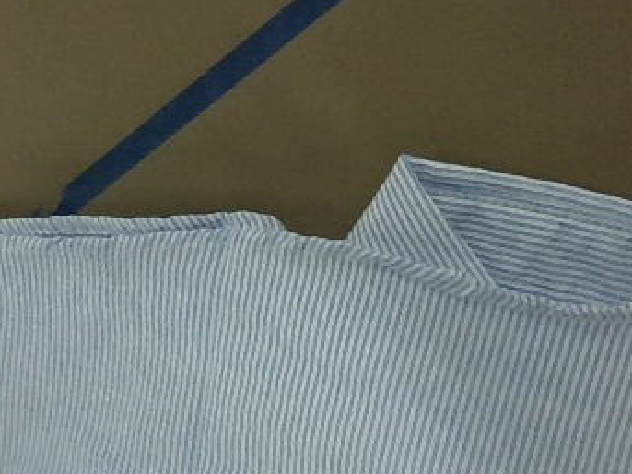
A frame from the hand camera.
Relative to the camera, pixel (551, 426) sits at a depth of 25.9cm.
The depth of pixel (479, 290) is 26.0cm.
The 3D distance between pixel (479, 290) and the notch at (408, 198) comes to 3.5cm.
Measured from the camera, the notch at (408, 198) is 26.2cm away.
In camera coordinates, pixel (76, 71) has a depth of 28.9cm.
